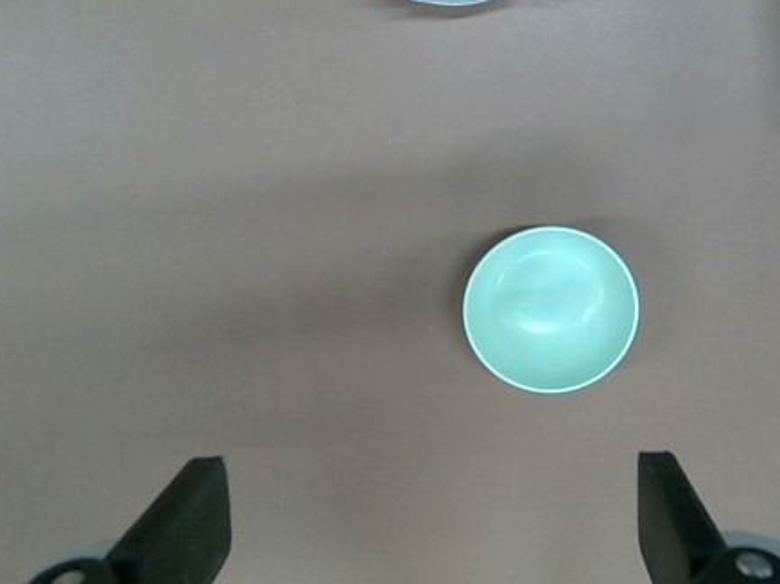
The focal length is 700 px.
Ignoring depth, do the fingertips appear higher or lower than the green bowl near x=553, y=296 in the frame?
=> lower
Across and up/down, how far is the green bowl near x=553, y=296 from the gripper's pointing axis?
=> 3.0 inches to the right; 2.3 inches down
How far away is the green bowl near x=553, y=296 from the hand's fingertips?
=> 16.8 inches
